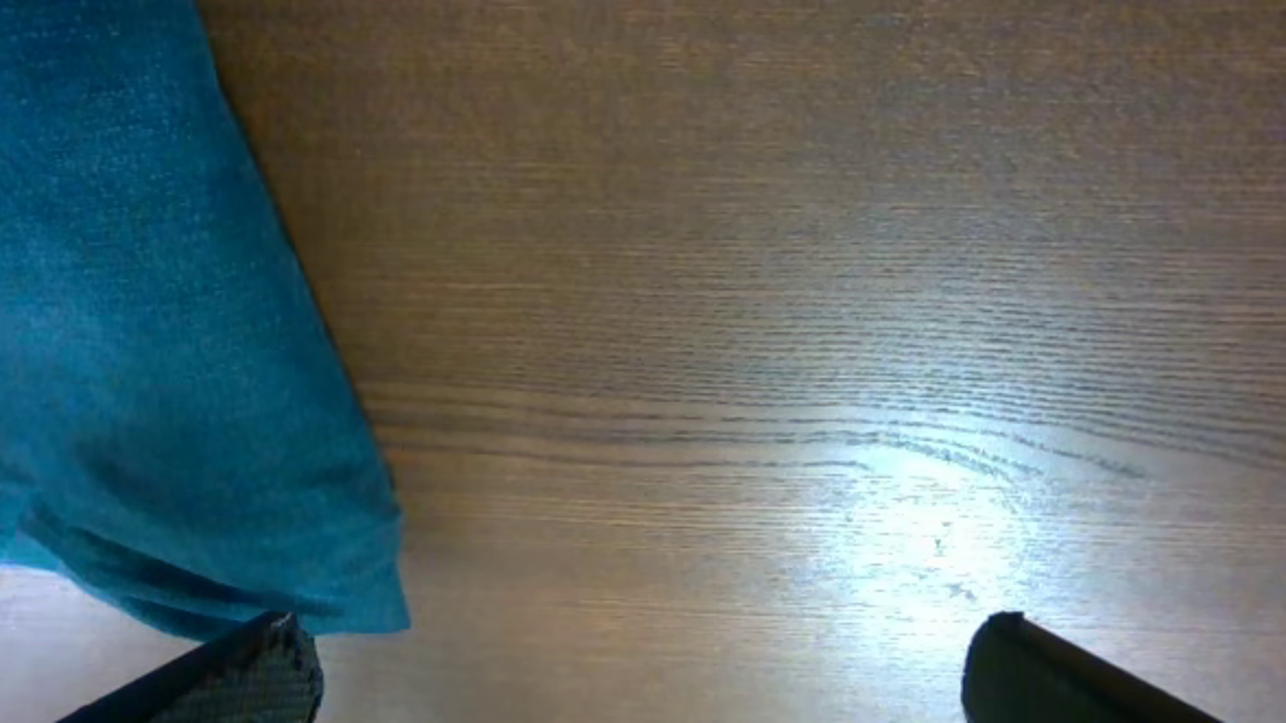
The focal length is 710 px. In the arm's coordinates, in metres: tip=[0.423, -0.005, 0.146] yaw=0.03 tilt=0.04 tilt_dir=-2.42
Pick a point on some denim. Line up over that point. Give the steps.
Denim: at (167, 470)
Spot straight below the gripper: (655, 290)
Error right in the picture ≈ -0.151 m
Error up in the picture ≈ -0.047 m
Picture right, in the arm's axes = (cos(yaw), sin(yaw)) = (cos(0.03), sin(0.03)) = (1.000, 0.030)
Picture up, in the arm's axes = (-sin(yaw), cos(yaw)) = (-0.030, 1.000)
Move = error right * picture right + error up * picture up = -0.151 * (1.000, 0.030) + (-0.047) * (-0.030, 1.000) = (-0.150, -0.052) m
Target = tip + move = (0.423, -0.005) + (-0.150, -0.052) = (0.273, -0.057) m
Length of the move = sqrt((-0.150)^2 + (-0.052)^2) = 0.159 m
Lined up to begin with (within 0.02 m)? 0.159 >= 0.02, so no
